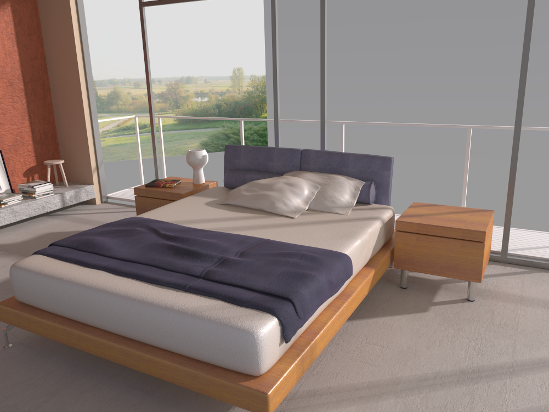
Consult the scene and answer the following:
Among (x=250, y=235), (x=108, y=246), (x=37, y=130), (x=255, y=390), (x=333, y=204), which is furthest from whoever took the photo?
(x=37, y=130)

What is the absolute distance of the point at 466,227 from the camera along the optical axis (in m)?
3.42

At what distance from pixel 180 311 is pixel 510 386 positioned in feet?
5.91

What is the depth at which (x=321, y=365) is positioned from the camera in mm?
2849

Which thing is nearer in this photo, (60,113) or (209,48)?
(60,113)

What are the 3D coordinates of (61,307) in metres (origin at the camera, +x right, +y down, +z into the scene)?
(-1.22, 0.58, 2.79)

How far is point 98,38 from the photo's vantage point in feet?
69.4

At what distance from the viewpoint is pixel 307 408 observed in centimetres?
249

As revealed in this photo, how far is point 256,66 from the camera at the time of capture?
24.0m

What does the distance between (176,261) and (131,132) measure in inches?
828

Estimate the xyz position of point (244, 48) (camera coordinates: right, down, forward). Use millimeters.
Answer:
(-1437, -7666, 23588)

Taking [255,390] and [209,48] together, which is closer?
[255,390]

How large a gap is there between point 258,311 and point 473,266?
6.07ft

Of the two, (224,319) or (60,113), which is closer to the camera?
(224,319)

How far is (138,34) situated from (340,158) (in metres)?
20.0

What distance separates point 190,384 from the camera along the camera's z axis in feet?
7.74

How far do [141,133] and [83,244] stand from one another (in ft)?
67.5

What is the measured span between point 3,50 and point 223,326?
5.13m

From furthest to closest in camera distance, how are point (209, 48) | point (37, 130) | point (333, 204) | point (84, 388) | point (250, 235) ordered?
point (209, 48) > point (37, 130) > point (333, 204) > point (250, 235) > point (84, 388)

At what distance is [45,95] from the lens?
624 cm

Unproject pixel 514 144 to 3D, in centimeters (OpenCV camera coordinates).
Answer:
(194, -50, 393)

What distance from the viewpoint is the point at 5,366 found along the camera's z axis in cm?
293

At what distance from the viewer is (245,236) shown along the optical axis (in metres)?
3.29
